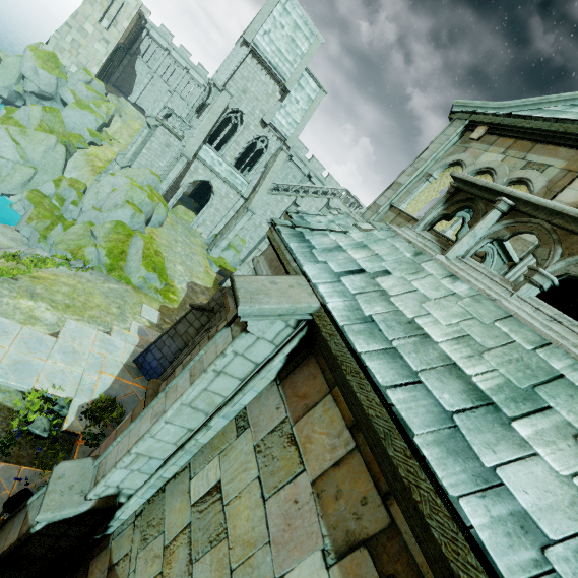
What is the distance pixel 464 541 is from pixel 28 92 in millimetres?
56473

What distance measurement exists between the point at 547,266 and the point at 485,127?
674 cm

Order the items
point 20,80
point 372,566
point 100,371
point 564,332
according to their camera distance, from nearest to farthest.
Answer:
point 372,566 < point 564,332 < point 100,371 < point 20,80

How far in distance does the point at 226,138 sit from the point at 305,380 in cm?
4152

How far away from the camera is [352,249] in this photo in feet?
16.3

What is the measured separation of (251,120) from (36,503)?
31.4 metres

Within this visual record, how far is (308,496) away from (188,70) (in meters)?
68.4

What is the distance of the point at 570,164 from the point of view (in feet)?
21.2

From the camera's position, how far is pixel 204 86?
57622 millimetres

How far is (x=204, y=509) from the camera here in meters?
3.98

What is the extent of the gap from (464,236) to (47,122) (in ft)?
123

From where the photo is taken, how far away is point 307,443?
341 cm

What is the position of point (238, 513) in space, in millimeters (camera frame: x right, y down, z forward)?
(-562, 2482, 3584)

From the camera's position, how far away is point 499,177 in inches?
294

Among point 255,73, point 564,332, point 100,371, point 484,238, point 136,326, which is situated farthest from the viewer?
point 255,73

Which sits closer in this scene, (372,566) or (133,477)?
(372,566)

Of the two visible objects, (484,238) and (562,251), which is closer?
(562,251)

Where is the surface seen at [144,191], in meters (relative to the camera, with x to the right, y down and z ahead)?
(-9.84, -6.64, 22.12)

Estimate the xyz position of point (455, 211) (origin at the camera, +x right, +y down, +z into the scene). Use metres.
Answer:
(2.50, -1.16, 4.90)

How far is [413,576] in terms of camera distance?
2231mm

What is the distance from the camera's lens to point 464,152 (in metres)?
8.67

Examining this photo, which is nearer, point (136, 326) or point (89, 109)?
point (136, 326)

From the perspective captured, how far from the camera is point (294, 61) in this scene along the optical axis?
95.0 feet
